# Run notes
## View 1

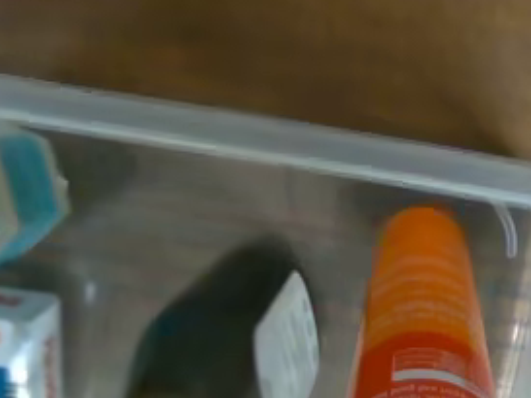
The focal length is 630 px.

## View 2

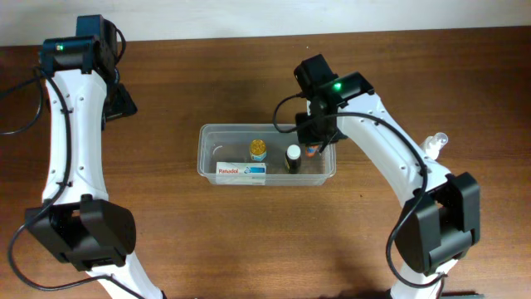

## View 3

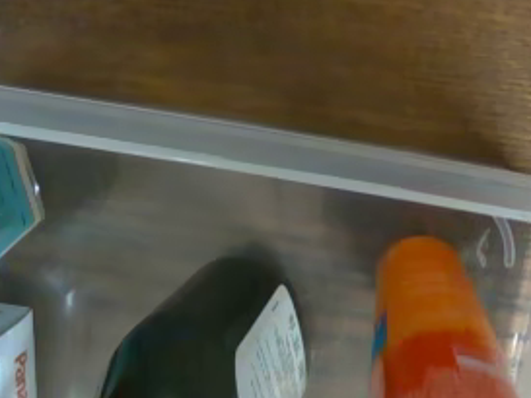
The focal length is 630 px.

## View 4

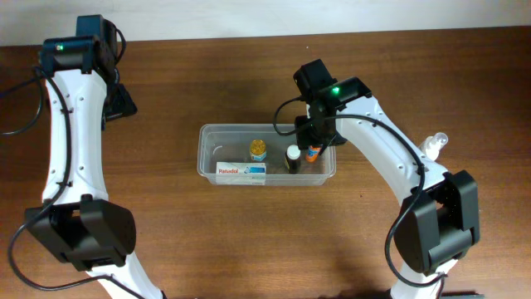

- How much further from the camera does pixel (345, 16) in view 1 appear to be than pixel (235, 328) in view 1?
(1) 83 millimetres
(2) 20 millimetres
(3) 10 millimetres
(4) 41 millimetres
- 4
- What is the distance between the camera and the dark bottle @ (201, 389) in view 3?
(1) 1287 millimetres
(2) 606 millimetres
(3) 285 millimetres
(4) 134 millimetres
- 4
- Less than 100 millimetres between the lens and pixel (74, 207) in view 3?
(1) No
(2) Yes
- 1
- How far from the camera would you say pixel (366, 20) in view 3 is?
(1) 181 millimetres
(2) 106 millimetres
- 1
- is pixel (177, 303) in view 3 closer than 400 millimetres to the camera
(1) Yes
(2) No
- 1
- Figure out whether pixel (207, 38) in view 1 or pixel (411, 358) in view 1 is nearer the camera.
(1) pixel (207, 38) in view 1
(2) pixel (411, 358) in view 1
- 2
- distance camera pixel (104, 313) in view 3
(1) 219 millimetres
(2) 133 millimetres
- 1
